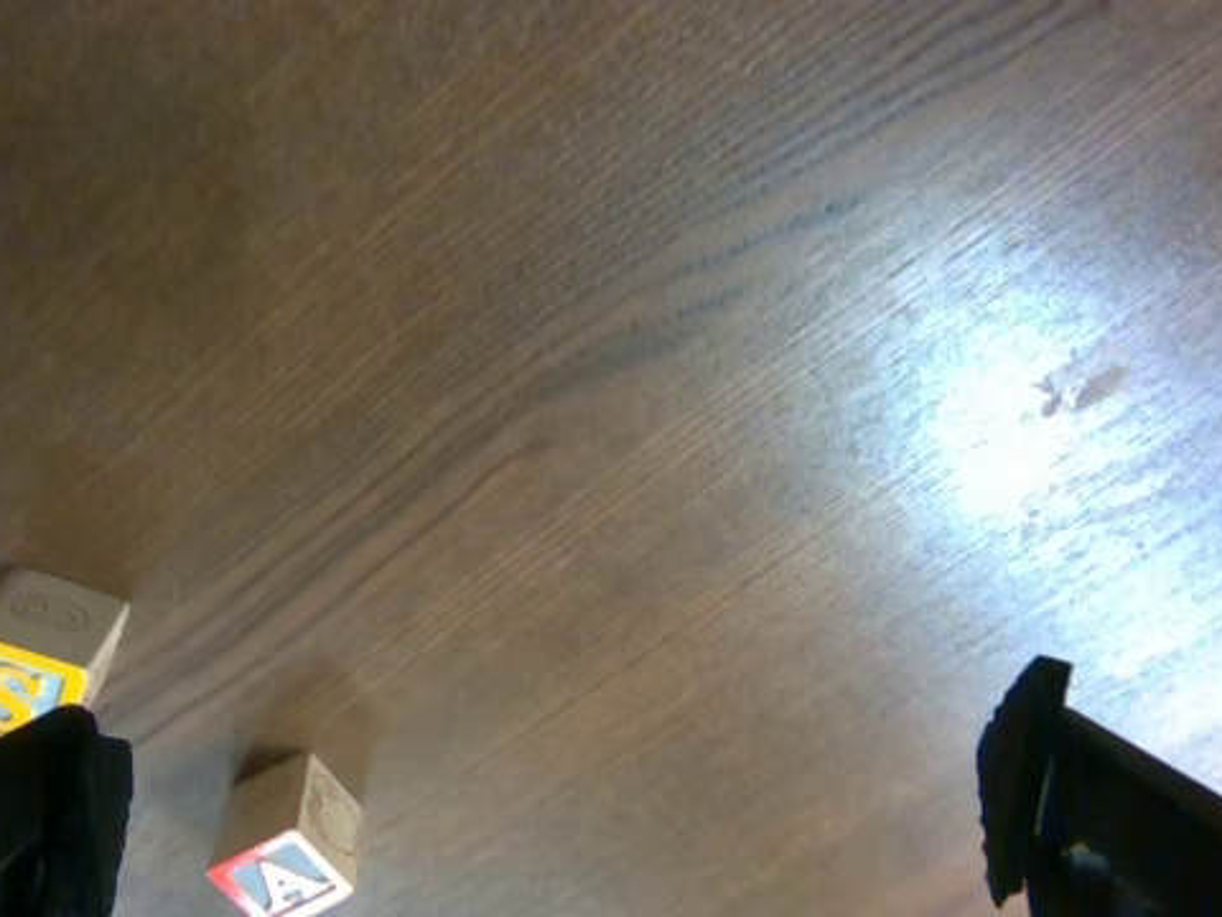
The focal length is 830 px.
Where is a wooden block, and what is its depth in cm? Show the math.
Position in the image: (283, 852)
Opposite edges: (223, 830), (355, 841)
Apparent size = √((355 − 223)² + (841 − 830)²) = 132 px
Physical size ≈ 3.7 cm
Depth = focal length × physical size ÷ apparent size = 830 × 3.7 ÷ 132 = 23.3 cm
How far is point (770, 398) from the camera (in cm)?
21.9
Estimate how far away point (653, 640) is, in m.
0.245
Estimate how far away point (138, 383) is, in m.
0.200
